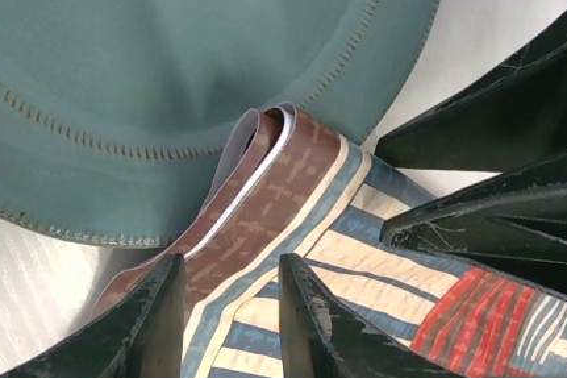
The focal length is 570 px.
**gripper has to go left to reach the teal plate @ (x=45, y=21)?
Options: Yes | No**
Yes

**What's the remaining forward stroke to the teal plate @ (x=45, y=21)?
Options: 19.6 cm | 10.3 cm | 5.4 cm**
5.4 cm

